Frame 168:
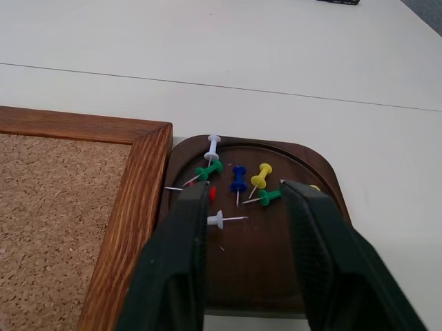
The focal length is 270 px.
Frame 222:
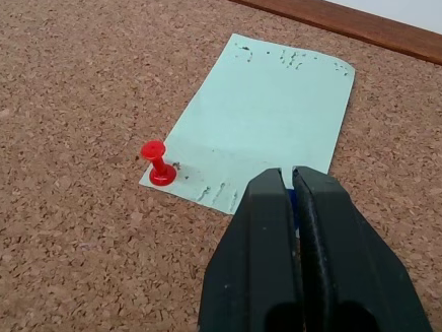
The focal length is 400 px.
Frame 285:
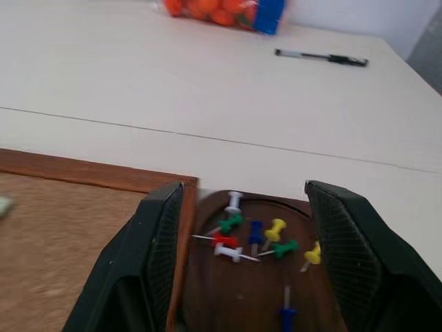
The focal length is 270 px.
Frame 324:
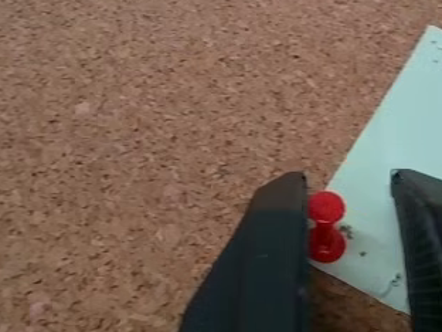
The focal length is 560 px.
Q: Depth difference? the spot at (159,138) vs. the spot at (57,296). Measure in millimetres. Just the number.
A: 20
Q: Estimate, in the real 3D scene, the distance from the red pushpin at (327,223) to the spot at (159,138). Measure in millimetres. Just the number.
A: 43
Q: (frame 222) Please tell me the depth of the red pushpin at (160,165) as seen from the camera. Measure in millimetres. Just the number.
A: 111
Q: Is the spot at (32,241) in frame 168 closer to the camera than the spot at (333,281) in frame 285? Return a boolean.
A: False
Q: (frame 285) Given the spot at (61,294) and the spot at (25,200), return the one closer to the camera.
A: spot at (61,294)
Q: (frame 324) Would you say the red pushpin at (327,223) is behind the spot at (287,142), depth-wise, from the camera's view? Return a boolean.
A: False
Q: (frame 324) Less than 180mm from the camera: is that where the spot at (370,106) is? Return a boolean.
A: True
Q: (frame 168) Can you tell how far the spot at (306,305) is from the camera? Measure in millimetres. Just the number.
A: 74
